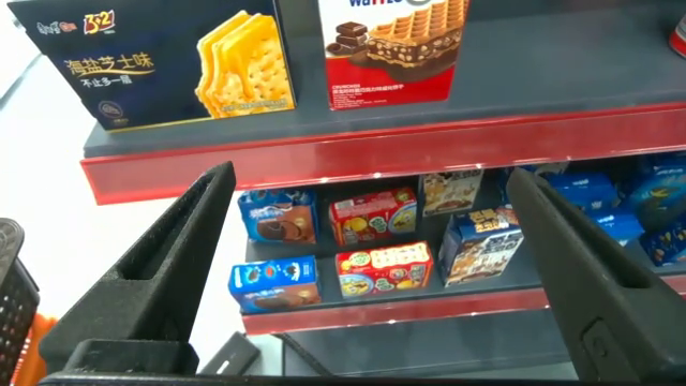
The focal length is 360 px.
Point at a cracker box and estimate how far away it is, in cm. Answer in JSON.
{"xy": [177, 59], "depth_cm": 24.3}
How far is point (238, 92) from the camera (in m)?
0.27
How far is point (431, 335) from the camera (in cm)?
90.1
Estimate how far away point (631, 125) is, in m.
0.29
